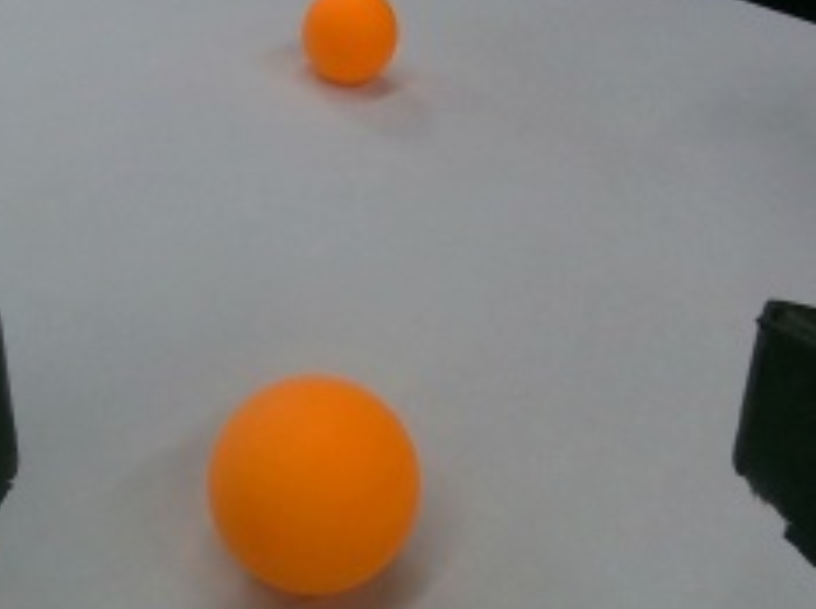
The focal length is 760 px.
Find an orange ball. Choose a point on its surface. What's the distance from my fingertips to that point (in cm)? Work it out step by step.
Where the fingertips would meet: at (363, 334), depth ≈ 11.4 cm
Orange ball: at (316, 470), depth ≈ 13.0 cm
Ahead = object depth - fingertip depth = 13.0 - 11.4 = 1.6 cm
Right of the fingertips ≈ -0.6 cm
Down from the fingertips ≈ 2.5 cm
Distance = sqrt(ahead^2 + right^2 + down^2) = sqrt(1.6^2 + (-0.6)^2 + 2.5^2) = 3.0 cm
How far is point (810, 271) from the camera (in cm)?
25.8
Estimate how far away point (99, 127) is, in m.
0.276
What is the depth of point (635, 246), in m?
0.258
